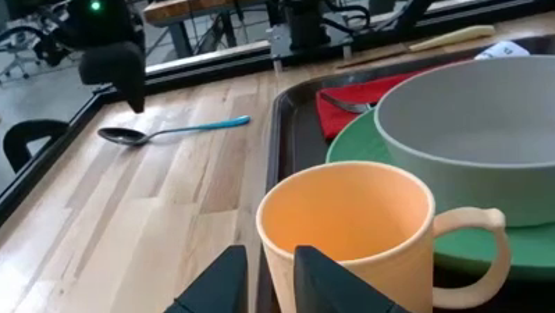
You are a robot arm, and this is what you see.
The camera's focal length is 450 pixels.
Input: I want to know how far the surface at <451, 173> is from the camera.
Output: 27.4 cm
Input: If I drew a straight line from the surface at <160, 159> to the surface at <451, 173>, how long would it be?
Output: 34.8 cm
Input: What's the depth to the surface at <160, 159>?
Output: 52.6 cm
Input: what depth is the surface at <529, 180> at
Output: 26.0 cm
Input: How far apart, point to point, are the surface at <462, 191> and the surface at <529, 180>?
Output: 3.5 cm
Input: What distance is there between the surface at <365, 228> and the surface at <224, 53>?
Output: 61.5 cm
Input: What's the distance to the surface at <365, 228> from the camera position?
Output: 25.9 cm
